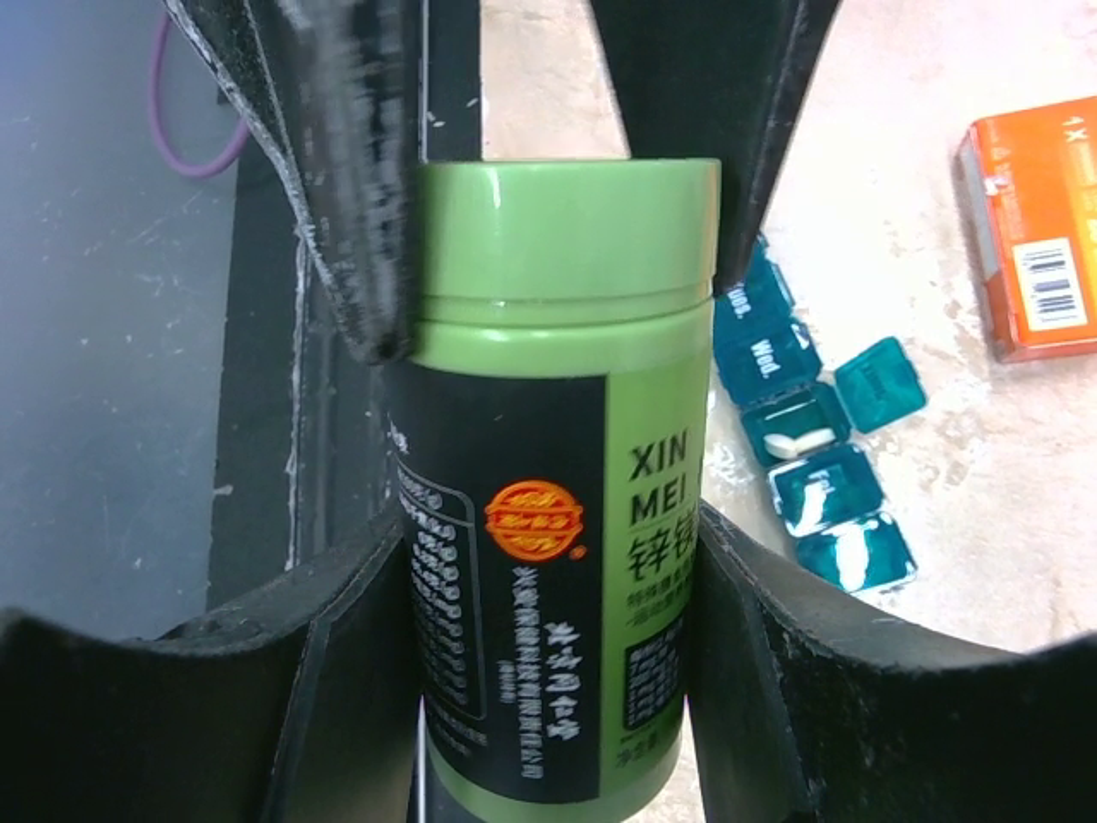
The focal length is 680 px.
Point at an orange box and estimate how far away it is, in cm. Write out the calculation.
Pixel: (1025, 162)
Opposite edges: (1028, 110), (1028, 359)
Size in pixels = 359 - 110 = 249 px
Actual size: about 10.1 cm
Depth = focal length * actual size / size in pixels = 680 * 10.1 / 249 = 27.6 cm
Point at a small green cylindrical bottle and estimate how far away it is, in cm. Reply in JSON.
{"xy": [545, 427], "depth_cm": 8.6}
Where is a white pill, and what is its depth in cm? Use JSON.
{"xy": [779, 444], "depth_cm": 27.9}
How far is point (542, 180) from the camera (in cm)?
7.6
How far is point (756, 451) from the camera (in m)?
0.280
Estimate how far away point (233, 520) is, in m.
0.349
